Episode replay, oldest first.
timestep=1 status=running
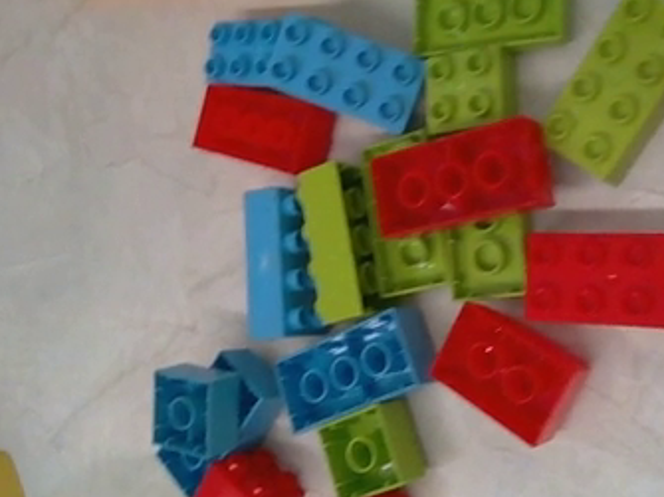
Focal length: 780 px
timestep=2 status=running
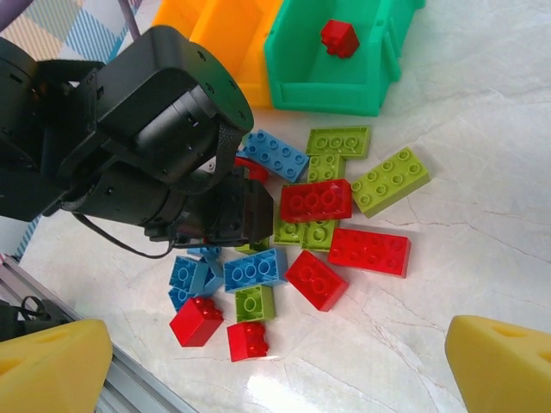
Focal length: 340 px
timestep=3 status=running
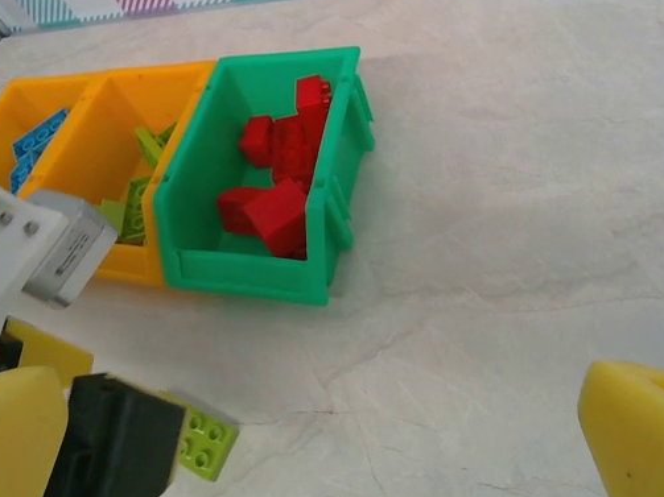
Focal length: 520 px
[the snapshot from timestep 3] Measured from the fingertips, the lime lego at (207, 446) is 256 millimetres away.
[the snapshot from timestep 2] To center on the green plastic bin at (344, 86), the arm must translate right.
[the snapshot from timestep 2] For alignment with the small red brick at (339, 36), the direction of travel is right.
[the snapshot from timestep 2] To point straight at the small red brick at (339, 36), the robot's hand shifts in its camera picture up.
